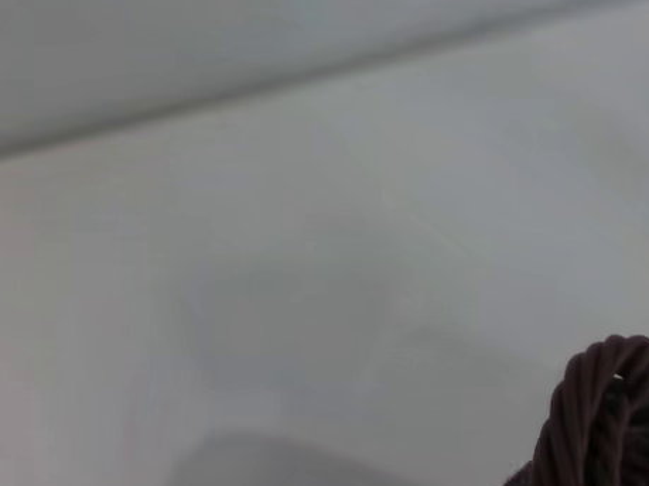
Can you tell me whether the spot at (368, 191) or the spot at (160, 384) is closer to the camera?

spot at (160, 384)

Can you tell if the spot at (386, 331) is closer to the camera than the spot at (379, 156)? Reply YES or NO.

YES

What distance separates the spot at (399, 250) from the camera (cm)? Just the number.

40.5

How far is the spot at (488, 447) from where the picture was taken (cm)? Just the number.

35.2

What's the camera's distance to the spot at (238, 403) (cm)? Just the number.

34.1

